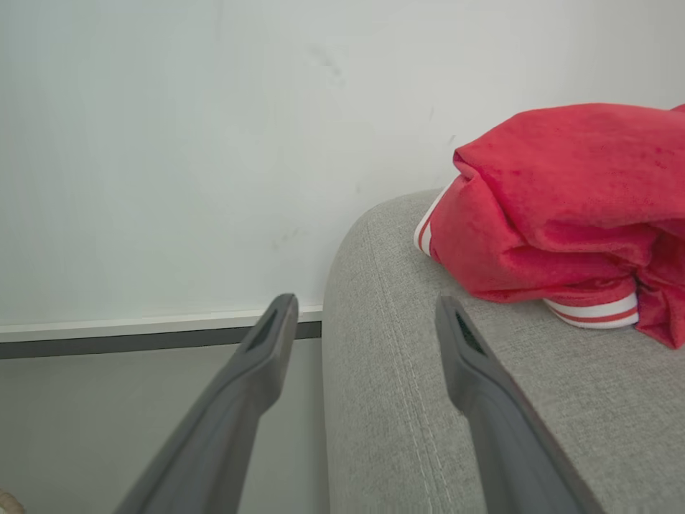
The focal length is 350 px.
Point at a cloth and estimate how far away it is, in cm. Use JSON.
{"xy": [622, 211], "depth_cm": 13.4}
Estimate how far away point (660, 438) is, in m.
0.14
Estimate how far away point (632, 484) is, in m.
0.12
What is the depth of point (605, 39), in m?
0.40
